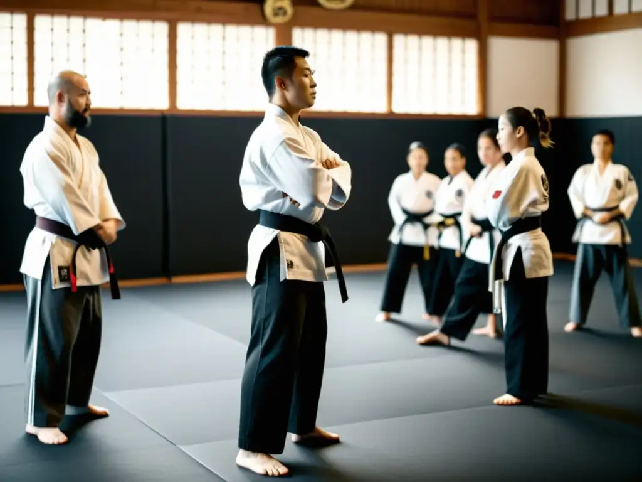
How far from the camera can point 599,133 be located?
5.90 m

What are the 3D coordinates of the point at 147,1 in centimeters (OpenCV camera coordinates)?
(-143, -197, 764)

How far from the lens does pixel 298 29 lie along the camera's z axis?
830 cm

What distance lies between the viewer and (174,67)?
25.5 ft

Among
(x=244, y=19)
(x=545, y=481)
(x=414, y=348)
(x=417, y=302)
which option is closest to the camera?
(x=545, y=481)

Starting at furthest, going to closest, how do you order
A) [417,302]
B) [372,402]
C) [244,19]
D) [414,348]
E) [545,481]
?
1. [244,19]
2. [417,302]
3. [414,348]
4. [372,402]
5. [545,481]

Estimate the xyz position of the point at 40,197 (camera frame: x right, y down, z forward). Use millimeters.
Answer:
(-1057, -164, 3490)

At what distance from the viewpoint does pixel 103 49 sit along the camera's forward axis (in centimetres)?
754

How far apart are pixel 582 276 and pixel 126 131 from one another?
3.88 metres

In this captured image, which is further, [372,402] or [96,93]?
[96,93]

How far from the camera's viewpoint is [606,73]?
8.95 metres

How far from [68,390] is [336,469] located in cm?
119

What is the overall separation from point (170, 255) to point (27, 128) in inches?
61.2

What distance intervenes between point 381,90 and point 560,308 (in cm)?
317

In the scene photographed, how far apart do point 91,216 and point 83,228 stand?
2.3 inches

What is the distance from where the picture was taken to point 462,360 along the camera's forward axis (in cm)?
496

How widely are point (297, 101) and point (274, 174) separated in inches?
11.2

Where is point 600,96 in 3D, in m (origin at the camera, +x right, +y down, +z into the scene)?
(2.73, -1.40, 9.03)

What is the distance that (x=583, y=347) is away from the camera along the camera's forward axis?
5301 mm

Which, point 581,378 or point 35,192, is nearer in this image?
point 35,192

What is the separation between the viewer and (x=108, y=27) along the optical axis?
7523 mm

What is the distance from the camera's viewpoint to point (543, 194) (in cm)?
403

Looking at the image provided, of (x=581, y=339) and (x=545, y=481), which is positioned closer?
(x=545, y=481)
